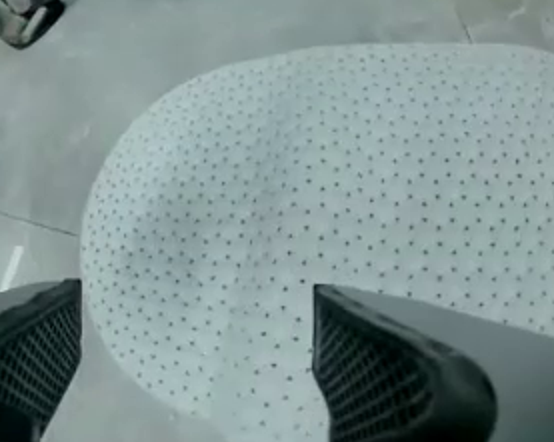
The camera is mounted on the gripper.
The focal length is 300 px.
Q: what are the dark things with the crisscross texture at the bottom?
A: the gripper's fingers
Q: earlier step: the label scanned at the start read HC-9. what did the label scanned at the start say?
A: HC-9
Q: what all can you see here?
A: two gripper fingers, a pale dotted mat-like piece, a grey surface and part of a dark object in the corner.
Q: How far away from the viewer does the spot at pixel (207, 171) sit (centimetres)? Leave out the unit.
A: 29.9
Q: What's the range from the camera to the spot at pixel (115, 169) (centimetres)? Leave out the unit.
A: 32.4
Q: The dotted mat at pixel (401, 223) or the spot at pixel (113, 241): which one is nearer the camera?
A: dotted mat at pixel (401, 223)
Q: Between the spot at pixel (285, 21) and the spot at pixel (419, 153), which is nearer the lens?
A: spot at pixel (419, 153)
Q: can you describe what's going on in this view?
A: the camera is looking down past a gripper's two dark, textured fingers. below them is a pale, rounded piece covered in small dark dots, lying on a grey surface. part of a dark object shows in the top left corner.
